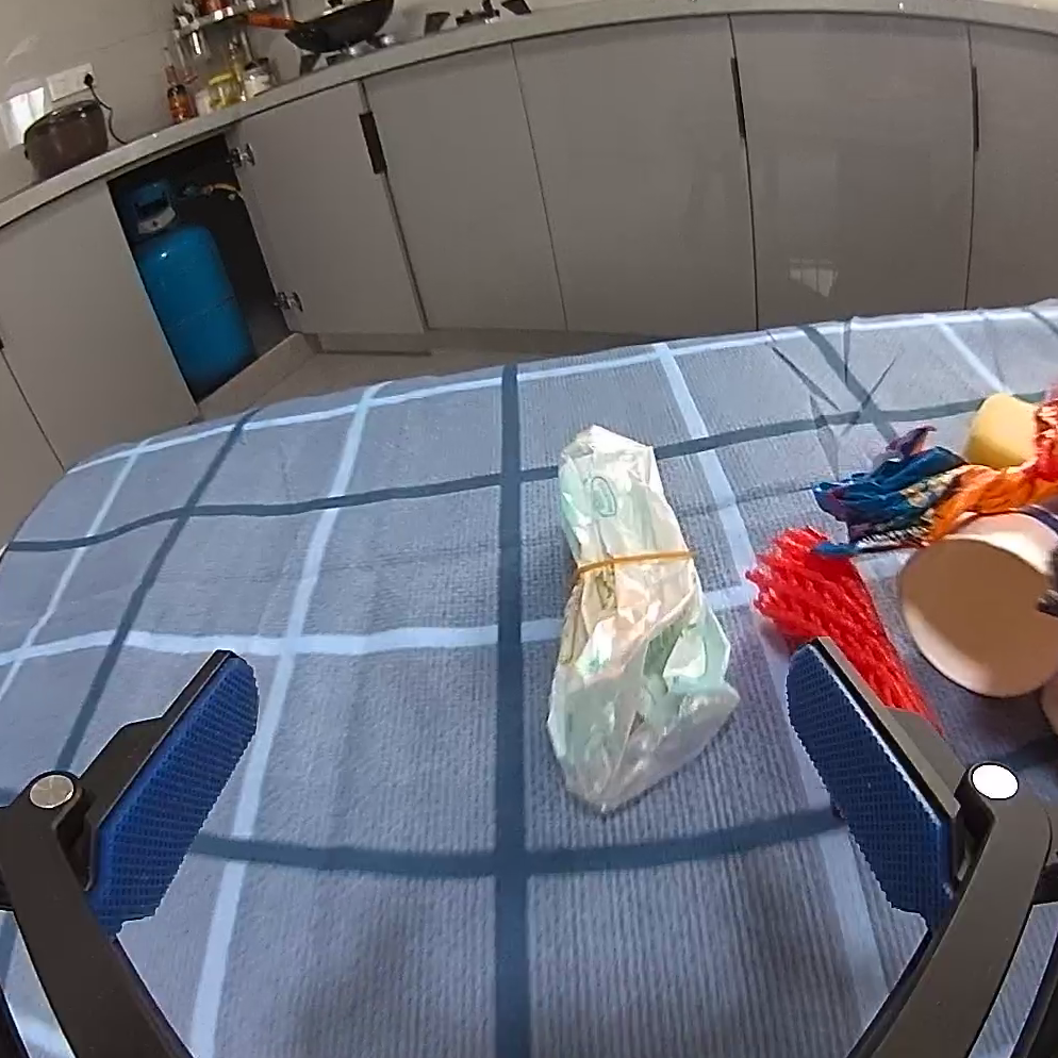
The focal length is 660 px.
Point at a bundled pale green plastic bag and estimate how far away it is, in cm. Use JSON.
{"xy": [635, 630], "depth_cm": 22.6}
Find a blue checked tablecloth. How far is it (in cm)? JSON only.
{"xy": [352, 896], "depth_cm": 18.6}
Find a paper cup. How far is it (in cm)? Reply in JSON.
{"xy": [976, 614], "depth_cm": 19.2}
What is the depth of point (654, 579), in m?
0.245
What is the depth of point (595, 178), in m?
1.214
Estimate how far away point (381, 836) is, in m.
0.205
